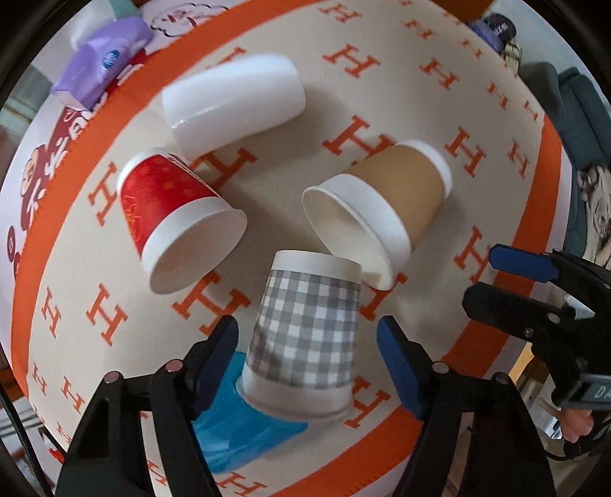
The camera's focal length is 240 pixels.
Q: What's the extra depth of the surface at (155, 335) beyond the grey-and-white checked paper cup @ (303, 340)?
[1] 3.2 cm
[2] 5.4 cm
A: [2] 5.4 cm
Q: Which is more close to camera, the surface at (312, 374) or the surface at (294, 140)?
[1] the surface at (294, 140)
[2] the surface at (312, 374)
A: [2] the surface at (312, 374)
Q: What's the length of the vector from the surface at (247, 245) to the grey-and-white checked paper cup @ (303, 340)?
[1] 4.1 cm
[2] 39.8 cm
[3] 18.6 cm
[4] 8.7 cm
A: [4] 8.7 cm
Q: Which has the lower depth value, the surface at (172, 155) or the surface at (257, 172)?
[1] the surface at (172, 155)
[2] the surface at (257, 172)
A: [1] the surface at (172, 155)
